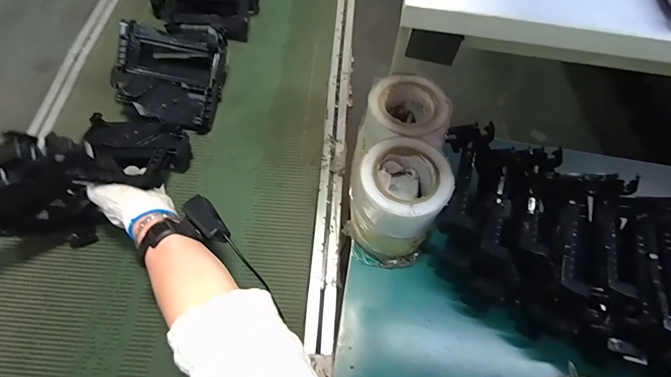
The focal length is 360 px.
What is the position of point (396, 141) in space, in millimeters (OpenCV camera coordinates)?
(80, -62, 476)

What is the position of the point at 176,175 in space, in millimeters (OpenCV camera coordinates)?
(-277, -23, 632)

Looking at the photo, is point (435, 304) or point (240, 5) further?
point (240, 5)

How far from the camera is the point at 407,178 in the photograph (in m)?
0.50

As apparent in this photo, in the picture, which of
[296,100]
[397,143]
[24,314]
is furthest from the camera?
[296,100]

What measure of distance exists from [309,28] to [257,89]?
0.22 metres

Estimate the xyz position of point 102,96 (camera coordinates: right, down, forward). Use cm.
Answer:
(-49.7, -19.6, 77.3)

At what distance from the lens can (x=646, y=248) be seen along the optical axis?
1.436 ft

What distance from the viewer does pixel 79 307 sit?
1.767ft

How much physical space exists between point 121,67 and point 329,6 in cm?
48.0

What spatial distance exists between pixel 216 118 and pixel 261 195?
0.18 m

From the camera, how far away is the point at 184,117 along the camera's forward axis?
0.66 metres

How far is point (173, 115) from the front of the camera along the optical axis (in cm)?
65.7

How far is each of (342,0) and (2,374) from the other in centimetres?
93.3

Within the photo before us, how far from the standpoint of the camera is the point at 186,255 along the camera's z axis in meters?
0.39

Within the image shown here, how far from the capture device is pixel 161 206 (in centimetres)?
48.7

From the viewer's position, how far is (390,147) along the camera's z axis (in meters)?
0.47

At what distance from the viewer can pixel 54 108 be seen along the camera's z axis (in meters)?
0.68

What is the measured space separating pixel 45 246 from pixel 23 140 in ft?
0.74

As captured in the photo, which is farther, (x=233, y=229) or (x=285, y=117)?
(x=285, y=117)

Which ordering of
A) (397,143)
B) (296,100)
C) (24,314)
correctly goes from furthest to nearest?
1. (296,100)
2. (24,314)
3. (397,143)

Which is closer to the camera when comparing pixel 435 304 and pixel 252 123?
pixel 435 304

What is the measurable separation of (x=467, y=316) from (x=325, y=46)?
0.61 m
